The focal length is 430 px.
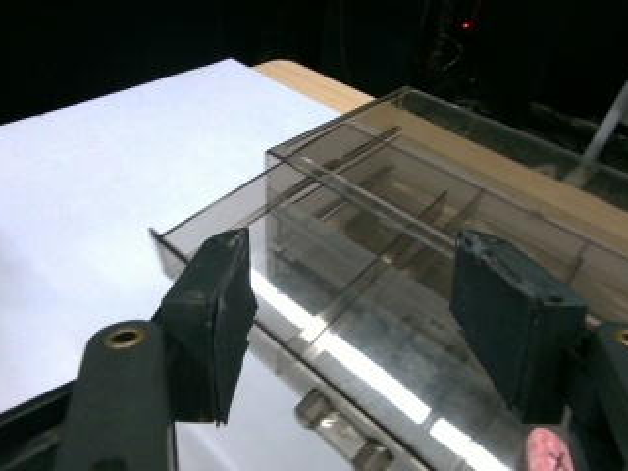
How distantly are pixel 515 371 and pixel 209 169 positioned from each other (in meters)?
0.343

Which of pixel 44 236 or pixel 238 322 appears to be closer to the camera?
pixel 238 322

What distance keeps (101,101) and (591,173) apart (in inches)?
17.88

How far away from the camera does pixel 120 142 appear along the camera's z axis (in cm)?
40.2

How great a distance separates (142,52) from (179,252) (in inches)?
47.07

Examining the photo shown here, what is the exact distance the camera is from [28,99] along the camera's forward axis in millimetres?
1007

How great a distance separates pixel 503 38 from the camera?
1.603 meters

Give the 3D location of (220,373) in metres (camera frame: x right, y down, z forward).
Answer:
(-0.016, 0.024, 0.074)

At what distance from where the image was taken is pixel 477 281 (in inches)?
3.32

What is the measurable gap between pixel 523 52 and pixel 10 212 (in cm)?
166.5

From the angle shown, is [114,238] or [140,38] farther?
[140,38]

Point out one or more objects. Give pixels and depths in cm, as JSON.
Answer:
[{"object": "little metal knob", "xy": [342, 432], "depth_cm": 14.1}]

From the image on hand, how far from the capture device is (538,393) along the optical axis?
0.232 ft

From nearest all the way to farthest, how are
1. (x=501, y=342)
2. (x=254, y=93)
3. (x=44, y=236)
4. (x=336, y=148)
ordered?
(x=501, y=342) → (x=336, y=148) → (x=44, y=236) → (x=254, y=93)

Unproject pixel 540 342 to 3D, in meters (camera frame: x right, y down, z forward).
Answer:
(0.037, 0.017, 0.068)

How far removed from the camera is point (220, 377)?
0.074m

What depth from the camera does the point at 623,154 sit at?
1638 mm

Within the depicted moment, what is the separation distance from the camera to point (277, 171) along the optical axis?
0.222 metres
